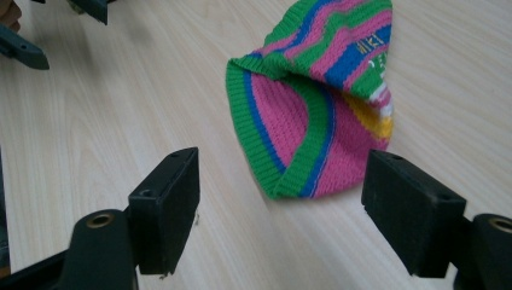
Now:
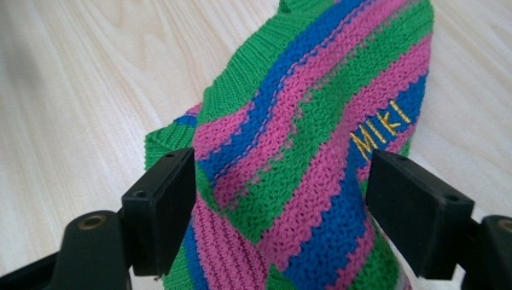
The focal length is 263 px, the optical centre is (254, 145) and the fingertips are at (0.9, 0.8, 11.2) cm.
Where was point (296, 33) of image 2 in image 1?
out of view
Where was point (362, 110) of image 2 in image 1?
[357, 35]
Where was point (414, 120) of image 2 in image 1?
[386, 43]
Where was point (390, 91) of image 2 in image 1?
[371, 28]
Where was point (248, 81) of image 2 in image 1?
[296, 20]
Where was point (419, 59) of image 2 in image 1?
[385, 17]
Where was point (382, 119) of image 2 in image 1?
[368, 41]
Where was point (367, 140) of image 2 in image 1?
[361, 48]
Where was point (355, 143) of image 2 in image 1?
[353, 47]
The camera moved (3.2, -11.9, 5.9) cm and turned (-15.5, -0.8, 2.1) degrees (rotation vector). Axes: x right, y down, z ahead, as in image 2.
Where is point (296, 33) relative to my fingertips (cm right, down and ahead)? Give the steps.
Same point in image 1: out of view, so can't triangulate
Estimated depth ≈ 10.7 cm
Right of the camera = (x - centre x) · depth / focal length = (296 - 254) · 10.7 / 263 = 1.7 cm
Down from the camera = (y - centre y) · depth / focal length = (33 - 145) · 10.7 / 263 = -4.6 cm
From the fingertips = (right, down, depth) - fingertips = (1.7, -4.6, 10.7) - (0.9, 0.8, 11.2) = (0.8, -5.4, -0.5) cm
Would closing now pinch that exact spot? no
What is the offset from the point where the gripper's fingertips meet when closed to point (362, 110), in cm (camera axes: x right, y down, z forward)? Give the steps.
Same point in image 1: (357, 35)
Lens distortion: small
Without the rotation = (357, 35) rotated by (15.5, 0.8, -2.1) degrees = (374, -68)
Parallax in y = -68 - 110 = -178 px
Pixels from centre = -68 - 145 = -213 px
Depth = (focal length · move down - pixels from centre · move ahead) / parallax = (263 · (-11.9) - (-213) · 5.9) / (-178) = (-3129.7 - (-1256.7)) / (-178) = -1873 / (-178) = 10.5 cm
Right of the camera = (x - centre x) · depth / focal length = (362 - 254) · 10.5 / 263 = 4.3 cm
Down from the camera = (y - centre y) · depth / focal length = (110 - 145) · 10.5 / 263 = -1.4 cm
From the fingertips = (right, down, depth) - fingertips = (4.3, -1.4, 10.5) - (0.9, 0.8, 11.2) = (3.4, -2.2, -0.7) cm
Would closing now pinch that exact spot? no
